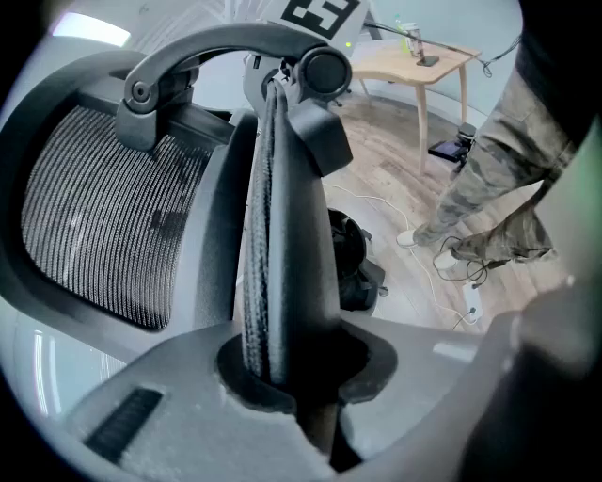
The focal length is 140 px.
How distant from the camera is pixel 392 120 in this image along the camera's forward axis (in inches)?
42.79

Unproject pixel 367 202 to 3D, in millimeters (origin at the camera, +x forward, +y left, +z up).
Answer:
(1060, -519, 298)

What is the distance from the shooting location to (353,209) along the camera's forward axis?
1.12 meters

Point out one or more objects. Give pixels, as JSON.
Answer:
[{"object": "curved headrest bar", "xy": [217, 42]}]

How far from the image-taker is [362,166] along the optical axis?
117.0cm

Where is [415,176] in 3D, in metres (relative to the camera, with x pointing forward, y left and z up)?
(0.881, -0.879, 0.496)

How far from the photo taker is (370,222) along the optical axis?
1.01 m

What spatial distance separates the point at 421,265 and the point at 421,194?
1.684 ft

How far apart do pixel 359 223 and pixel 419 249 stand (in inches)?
18.49

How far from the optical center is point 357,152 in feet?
4.06

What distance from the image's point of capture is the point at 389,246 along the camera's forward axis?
889 millimetres

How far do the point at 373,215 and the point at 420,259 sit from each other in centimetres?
45.9

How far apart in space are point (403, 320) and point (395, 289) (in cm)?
20.6

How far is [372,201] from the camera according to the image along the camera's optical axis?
1041 millimetres

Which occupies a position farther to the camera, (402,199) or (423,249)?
(402,199)

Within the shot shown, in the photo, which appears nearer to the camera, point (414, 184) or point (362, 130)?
point (414, 184)

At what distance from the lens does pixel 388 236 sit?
0.91m
